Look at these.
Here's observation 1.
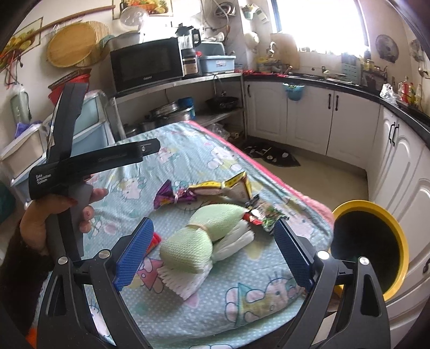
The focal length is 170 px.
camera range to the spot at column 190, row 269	15.9 cm.
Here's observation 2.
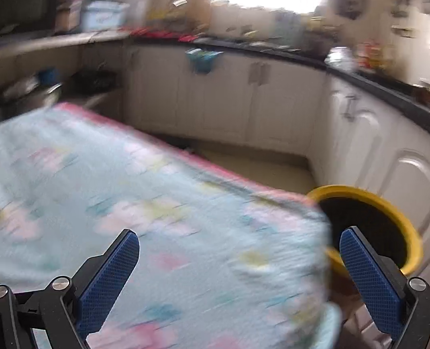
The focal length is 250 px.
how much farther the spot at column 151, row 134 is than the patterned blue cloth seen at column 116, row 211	137.3 cm.
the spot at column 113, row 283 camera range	8.4 cm.
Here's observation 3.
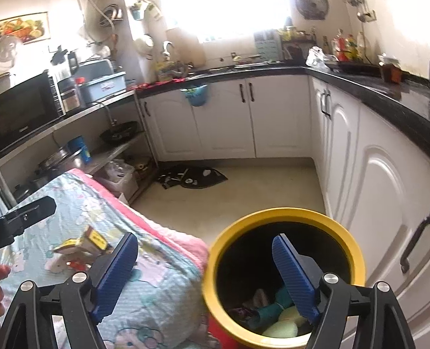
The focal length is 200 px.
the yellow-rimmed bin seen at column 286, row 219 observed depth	38.2 cm.
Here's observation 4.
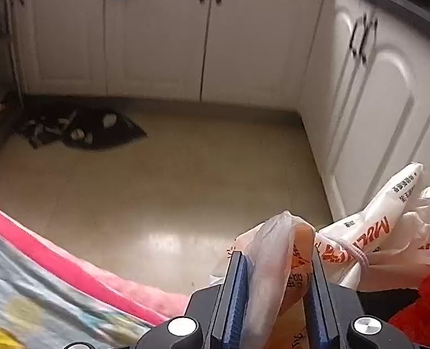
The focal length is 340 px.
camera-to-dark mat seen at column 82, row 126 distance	136.4 cm.
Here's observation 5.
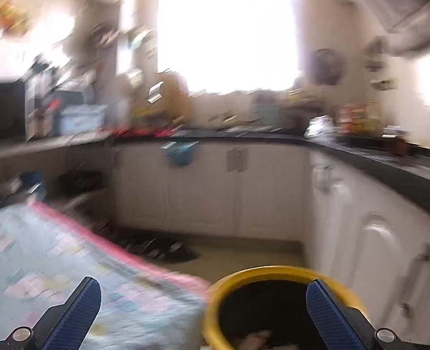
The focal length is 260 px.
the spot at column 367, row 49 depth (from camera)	154.8 cm.
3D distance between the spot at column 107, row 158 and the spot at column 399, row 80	195.0 cm.
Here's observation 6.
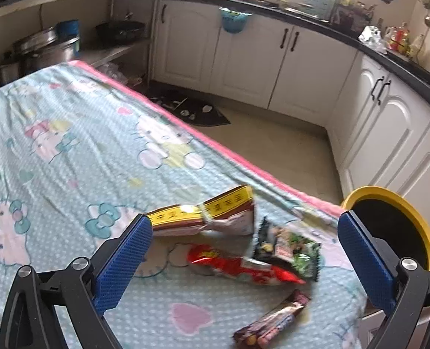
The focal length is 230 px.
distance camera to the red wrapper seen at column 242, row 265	19.9 cm.
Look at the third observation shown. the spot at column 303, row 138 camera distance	130.1 cm.
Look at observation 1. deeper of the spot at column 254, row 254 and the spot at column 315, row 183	The spot at column 315, row 183.
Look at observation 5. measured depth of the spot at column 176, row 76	200.5 cm.
